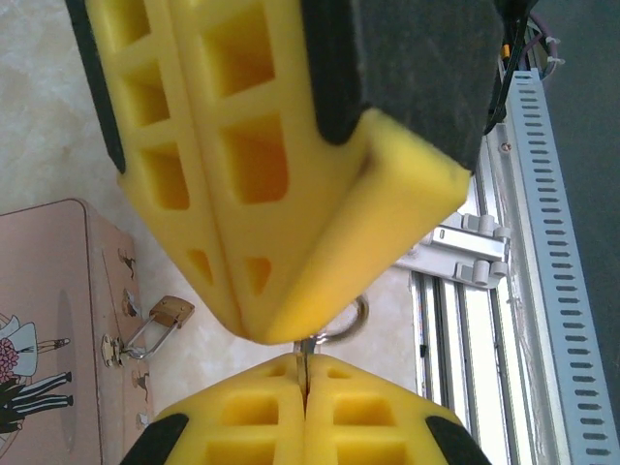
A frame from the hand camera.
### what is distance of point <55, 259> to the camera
Looks like 27.5 centimeters.

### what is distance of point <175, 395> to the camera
Looks like 32.2 centimeters.

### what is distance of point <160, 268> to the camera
Looks like 36.0 centimeters.

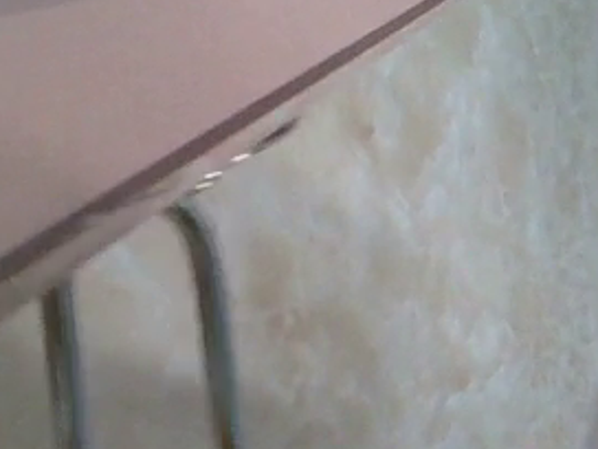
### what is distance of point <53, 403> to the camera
Looks like 16.4 centimeters.

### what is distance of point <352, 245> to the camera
Looks like 28.5 centimeters.

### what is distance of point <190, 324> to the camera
Looks like 20.6 centimeters.

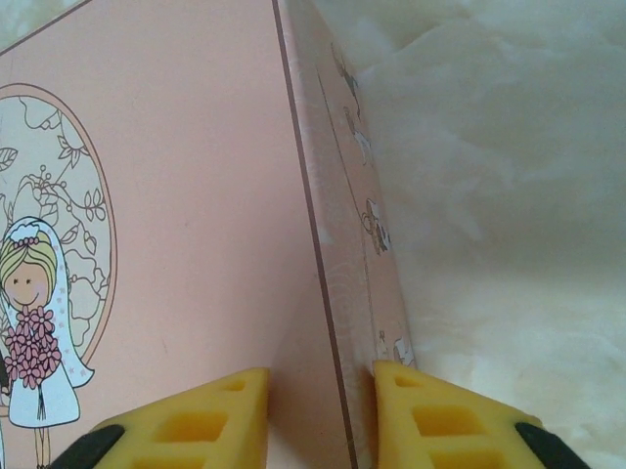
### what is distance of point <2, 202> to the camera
Looks like 13.4 centimeters.

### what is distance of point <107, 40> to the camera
Looks like 11.8 centimeters.

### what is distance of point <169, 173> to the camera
Looks like 10.6 centimeters.

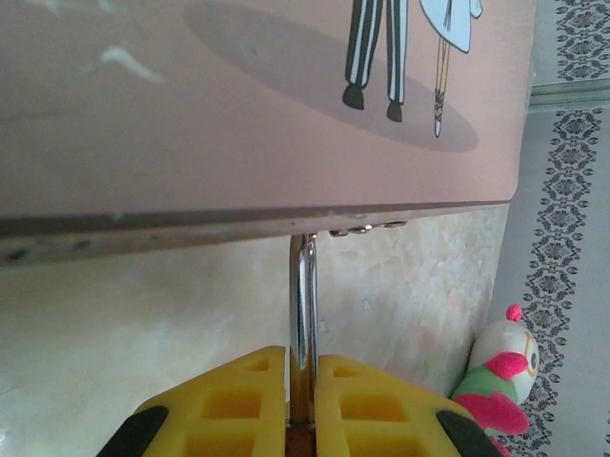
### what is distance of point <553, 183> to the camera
Looks like 67.8 centimeters.

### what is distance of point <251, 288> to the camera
Looks like 16.8 centimeters.

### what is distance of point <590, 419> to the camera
Looks like 55.4 centimeters.

